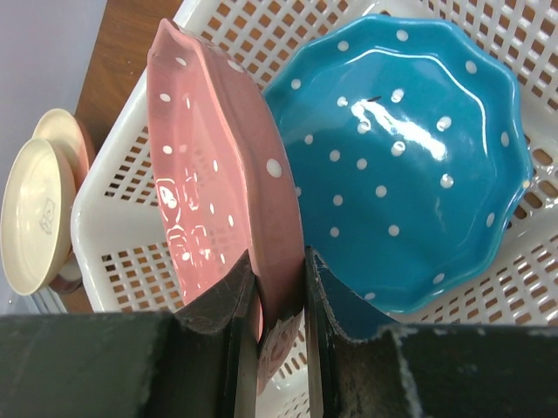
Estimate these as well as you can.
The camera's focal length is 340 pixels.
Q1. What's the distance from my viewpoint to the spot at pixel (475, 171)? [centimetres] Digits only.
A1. 19.8

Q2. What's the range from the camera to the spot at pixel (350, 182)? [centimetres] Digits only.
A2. 24.6

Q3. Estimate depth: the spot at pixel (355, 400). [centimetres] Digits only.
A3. 4.5

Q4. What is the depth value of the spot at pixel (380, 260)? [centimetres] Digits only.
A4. 23.2

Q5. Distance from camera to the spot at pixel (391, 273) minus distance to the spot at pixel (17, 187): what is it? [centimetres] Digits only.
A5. -25.2

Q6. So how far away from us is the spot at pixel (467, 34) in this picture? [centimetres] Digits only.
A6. 19.2

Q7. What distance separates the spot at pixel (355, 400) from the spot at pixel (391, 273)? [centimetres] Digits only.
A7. 19.2

